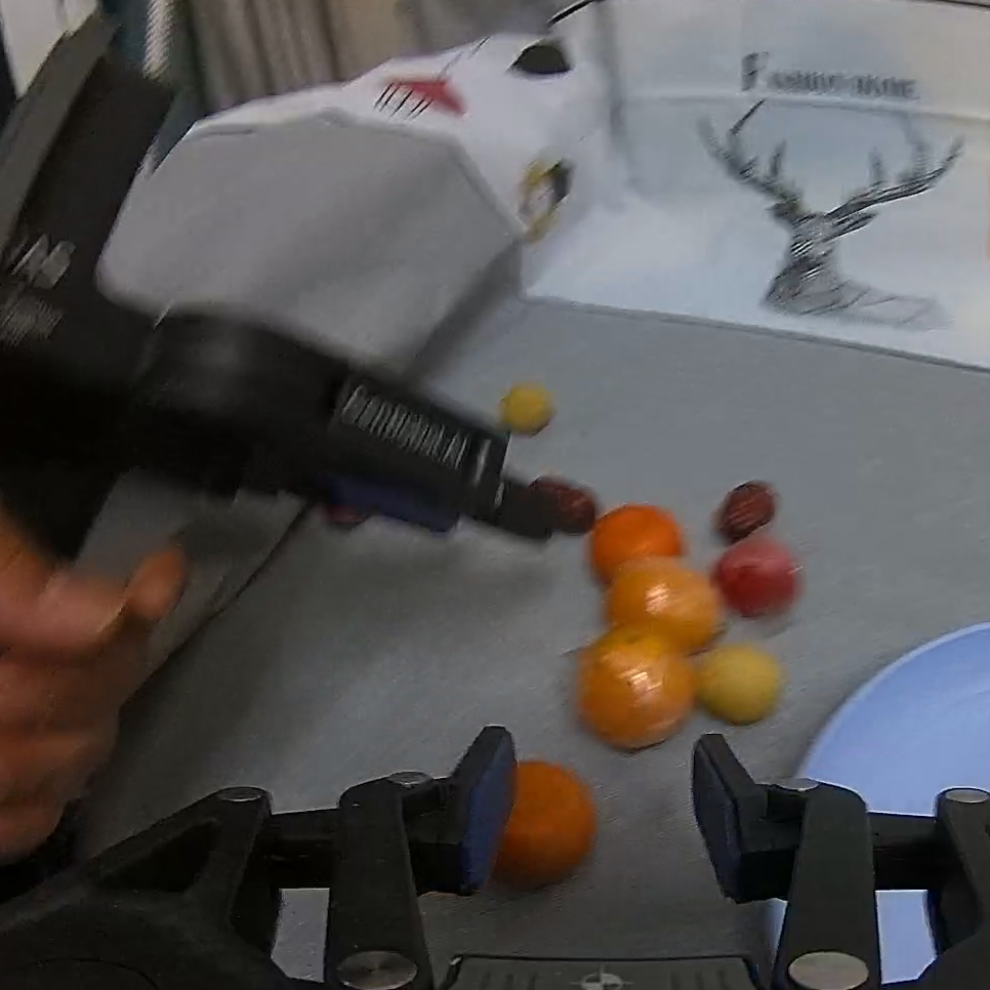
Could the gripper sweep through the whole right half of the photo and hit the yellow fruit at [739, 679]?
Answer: yes
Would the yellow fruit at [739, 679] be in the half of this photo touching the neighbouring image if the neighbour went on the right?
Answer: yes
